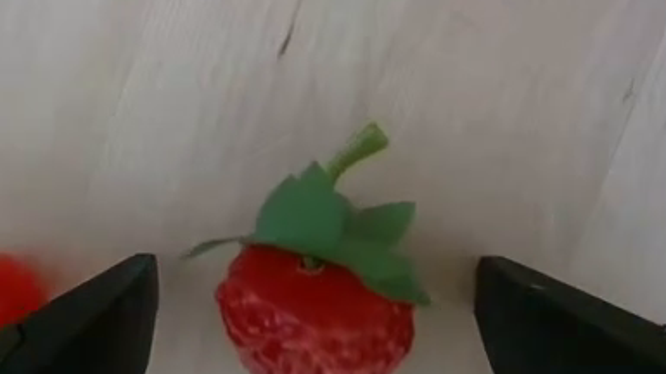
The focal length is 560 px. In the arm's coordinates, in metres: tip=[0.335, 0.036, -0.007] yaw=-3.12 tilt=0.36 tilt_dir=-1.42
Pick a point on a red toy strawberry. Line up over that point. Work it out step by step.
Red toy strawberry: pixel (310, 326)
Going straight down, the gripper lands at: (302, 281)
Gap right in the image: about 0.001 m
Gap up in the image: about -0.003 m
Image right, in the arm's axes = (cos(yaw), sin(yaw)) = (cos(-3.12), sin(-3.12)) = (-1.000, -0.022)
Image up, in the arm's axes = (-sin(yaw), cos(yaw)) = (0.022, -1.000)
Move = gap right * image right + gap up * image up = 0.001 * (-1.000, -0.022) + (-0.003) * (0.022, -1.000) = (-0.001, 0.003) m
Goal = tip + move = (0.335, 0.036) + (-0.001, 0.003) = (0.334, 0.039) m
Distance to move = sqrt((-0.001)^2 + 0.003^2) = 0.003 m
Lined up before moving (within 0.02 m)? 0.003 < 0.02, so yes
